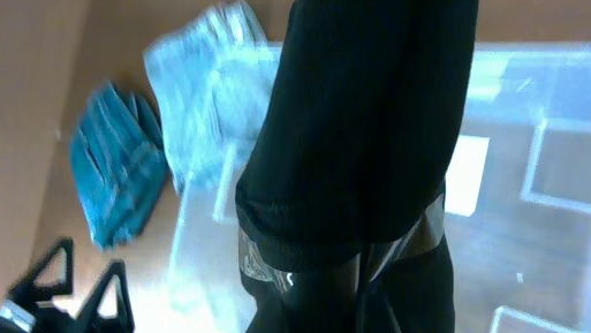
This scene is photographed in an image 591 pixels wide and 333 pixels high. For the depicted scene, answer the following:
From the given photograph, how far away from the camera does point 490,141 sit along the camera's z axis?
0.35 meters

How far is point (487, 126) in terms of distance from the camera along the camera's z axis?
35.7 centimetres

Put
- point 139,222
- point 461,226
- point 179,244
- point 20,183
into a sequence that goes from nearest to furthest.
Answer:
point 461,226 < point 179,244 < point 139,222 < point 20,183

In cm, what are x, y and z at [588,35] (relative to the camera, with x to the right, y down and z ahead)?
(26.1, -11.7, 32.6)

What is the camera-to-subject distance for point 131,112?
635 mm

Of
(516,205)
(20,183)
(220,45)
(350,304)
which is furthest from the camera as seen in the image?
(20,183)

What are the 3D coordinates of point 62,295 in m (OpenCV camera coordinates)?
(-0.277, 0.154, 0.446)

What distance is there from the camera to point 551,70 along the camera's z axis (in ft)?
1.10

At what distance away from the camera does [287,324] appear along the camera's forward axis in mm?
70

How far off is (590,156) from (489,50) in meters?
0.14

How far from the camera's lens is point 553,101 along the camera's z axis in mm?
331

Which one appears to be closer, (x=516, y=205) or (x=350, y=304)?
(x=350, y=304)

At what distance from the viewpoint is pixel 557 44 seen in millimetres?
338

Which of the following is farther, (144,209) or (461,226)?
(144,209)

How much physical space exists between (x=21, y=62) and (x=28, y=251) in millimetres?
432

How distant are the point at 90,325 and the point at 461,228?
1.243ft

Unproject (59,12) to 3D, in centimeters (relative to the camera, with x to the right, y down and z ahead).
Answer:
(-52.8, -34.5, 83.5)

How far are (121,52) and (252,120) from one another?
17.00 inches

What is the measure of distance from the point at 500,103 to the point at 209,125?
0.37 metres

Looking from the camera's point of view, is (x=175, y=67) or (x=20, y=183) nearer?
(x=175, y=67)

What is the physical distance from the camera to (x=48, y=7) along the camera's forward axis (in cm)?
81.9

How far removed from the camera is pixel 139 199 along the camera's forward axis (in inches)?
24.09

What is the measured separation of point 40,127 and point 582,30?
3.230 feet
